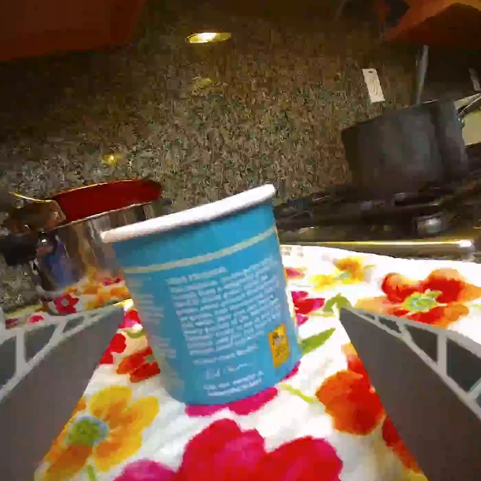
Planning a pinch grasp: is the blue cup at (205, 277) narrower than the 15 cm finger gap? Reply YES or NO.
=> YES
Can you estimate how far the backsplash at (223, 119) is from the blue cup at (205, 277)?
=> around 27.7 in
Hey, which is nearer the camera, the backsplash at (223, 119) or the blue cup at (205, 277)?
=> the blue cup
